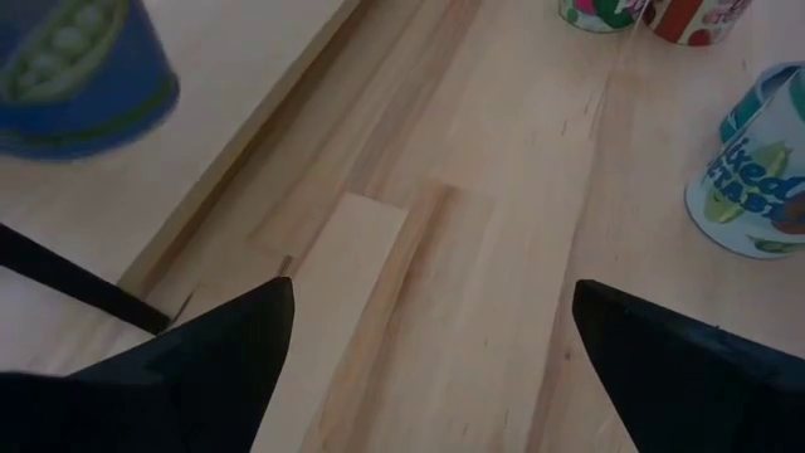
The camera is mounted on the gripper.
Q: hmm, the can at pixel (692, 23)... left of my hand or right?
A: Looks like right.
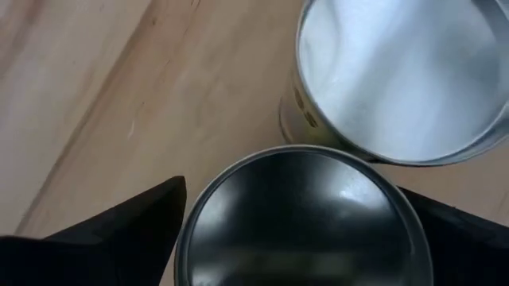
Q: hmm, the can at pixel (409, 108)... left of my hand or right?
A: Looks like right.
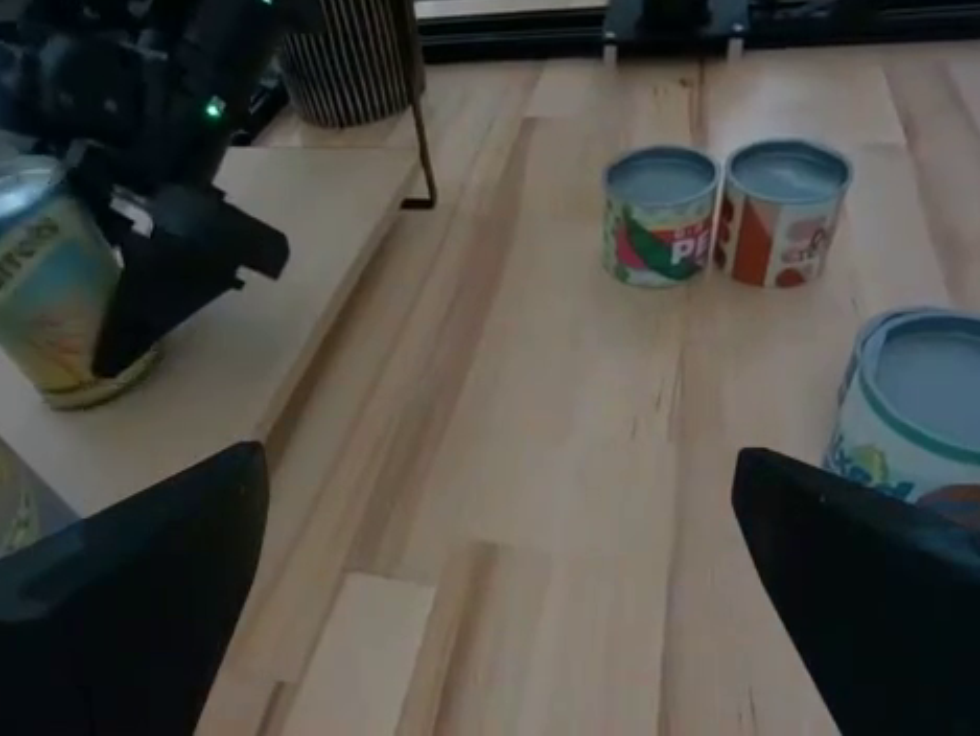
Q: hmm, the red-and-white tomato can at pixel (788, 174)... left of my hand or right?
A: Looks like right.
